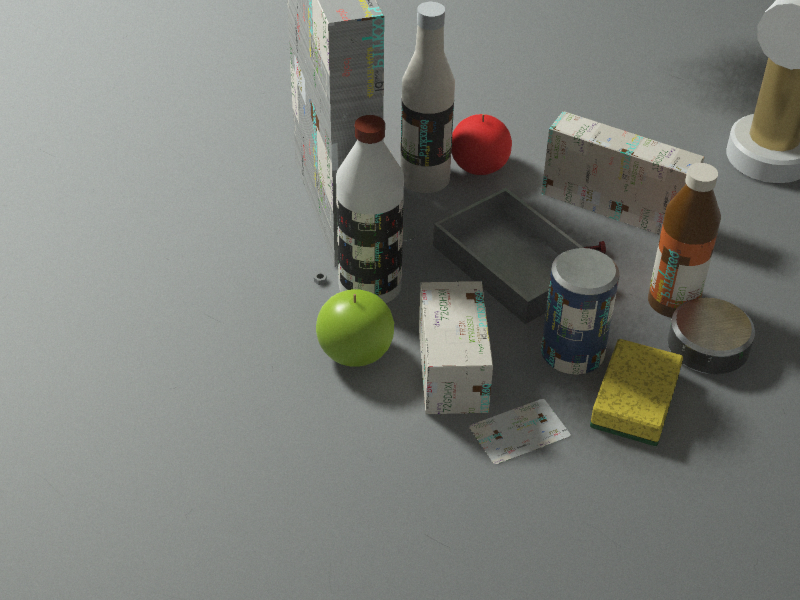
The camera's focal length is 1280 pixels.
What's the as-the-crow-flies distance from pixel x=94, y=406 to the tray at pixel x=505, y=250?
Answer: 0.48 m
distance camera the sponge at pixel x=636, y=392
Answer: 1.26 m
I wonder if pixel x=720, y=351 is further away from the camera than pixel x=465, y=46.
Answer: No
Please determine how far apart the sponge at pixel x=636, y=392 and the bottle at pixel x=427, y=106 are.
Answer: 0.41 m
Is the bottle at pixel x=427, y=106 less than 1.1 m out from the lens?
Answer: No
